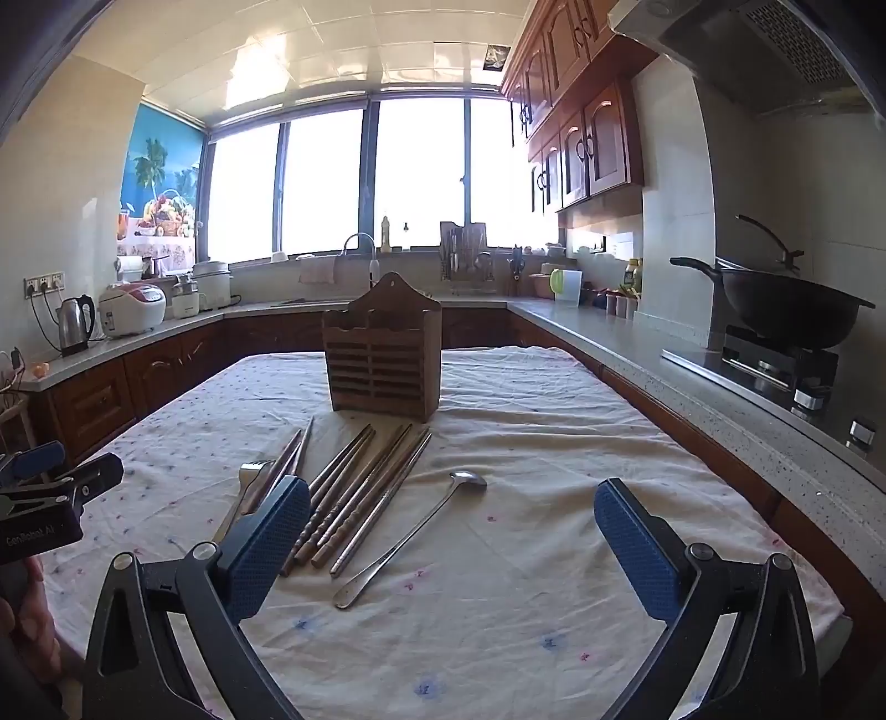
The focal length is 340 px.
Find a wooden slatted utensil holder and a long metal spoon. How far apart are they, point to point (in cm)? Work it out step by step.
Wooden slatted utensil holder: at (382, 343), depth ≈ 41.9 cm
Long metal spoon: at (358, 583), depth ≈ 19.4 cm
Difference in the image plane ≈ 18.3 cm
Depth difference = 41.9 - 19.4 = 22.5 cm
Distance = sqrt(difference in the image plane^2 + depth difference^2) = sqrt(18.3^2 + 22.5^2) = 29.0 cm
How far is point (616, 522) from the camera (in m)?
0.087
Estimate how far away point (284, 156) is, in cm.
184.0
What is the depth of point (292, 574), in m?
0.193
